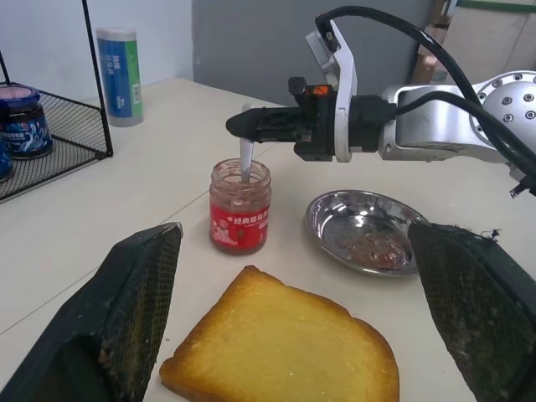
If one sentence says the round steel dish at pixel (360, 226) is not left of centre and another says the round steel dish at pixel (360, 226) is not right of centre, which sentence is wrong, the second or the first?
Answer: the second
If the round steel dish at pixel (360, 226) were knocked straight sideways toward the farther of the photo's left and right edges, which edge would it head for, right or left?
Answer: left
